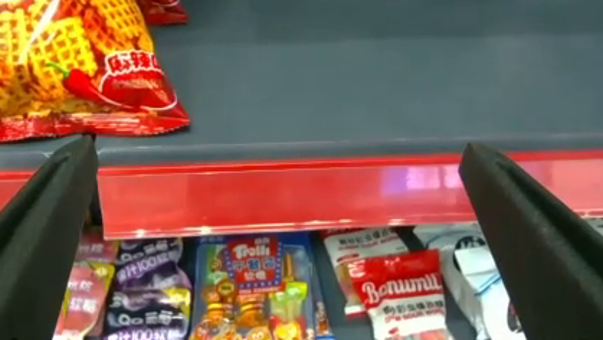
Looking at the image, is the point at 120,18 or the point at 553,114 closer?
the point at 120,18

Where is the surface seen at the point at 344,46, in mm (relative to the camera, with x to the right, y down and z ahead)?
(29, -84, 337)

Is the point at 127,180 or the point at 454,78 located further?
the point at 454,78

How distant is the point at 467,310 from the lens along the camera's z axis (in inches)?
24.79

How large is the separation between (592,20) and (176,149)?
337 millimetres

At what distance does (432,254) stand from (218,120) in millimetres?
475

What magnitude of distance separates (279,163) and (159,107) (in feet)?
0.237

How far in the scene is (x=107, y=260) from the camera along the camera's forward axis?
0.611m

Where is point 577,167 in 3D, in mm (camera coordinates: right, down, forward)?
(147, -1, 274)

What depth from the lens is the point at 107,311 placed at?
0.574 m

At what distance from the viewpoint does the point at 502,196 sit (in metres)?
0.111

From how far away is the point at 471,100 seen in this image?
11.82 inches

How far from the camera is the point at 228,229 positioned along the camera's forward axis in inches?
9.93

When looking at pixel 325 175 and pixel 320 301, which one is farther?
pixel 320 301

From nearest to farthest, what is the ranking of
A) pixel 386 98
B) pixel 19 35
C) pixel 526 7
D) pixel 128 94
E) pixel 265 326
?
pixel 19 35, pixel 128 94, pixel 386 98, pixel 526 7, pixel 265 326

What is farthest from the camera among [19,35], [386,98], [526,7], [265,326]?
[265,326]

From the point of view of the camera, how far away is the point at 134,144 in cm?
24.3

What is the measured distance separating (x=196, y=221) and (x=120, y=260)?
0.431 metres

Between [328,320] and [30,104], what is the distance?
1.557 feet

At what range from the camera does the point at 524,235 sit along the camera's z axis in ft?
0.336

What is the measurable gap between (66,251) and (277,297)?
51.6 cm

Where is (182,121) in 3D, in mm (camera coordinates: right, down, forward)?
(-66, -26, 256)

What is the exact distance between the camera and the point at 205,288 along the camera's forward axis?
590 mm
